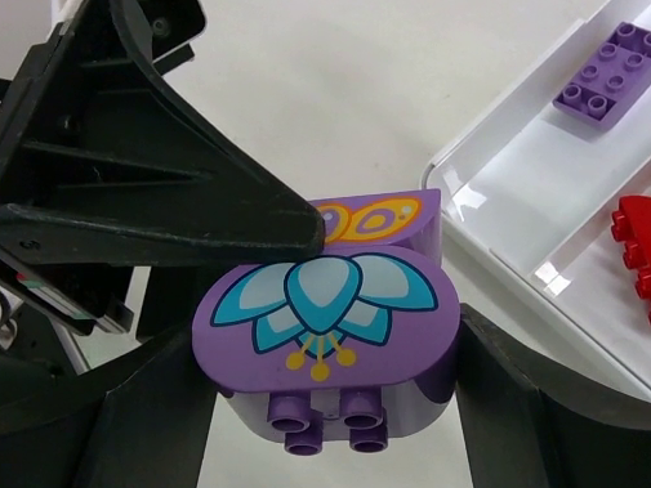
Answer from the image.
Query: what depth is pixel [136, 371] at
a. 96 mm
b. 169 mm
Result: a.
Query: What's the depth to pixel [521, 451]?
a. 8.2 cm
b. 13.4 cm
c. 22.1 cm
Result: a.
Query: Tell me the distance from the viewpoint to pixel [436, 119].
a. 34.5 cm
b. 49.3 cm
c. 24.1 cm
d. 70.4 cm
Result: a.
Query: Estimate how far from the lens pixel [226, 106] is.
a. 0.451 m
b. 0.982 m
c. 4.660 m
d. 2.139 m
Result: a.
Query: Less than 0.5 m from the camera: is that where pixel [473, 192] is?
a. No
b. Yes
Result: b.
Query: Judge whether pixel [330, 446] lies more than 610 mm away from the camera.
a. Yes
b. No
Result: b.
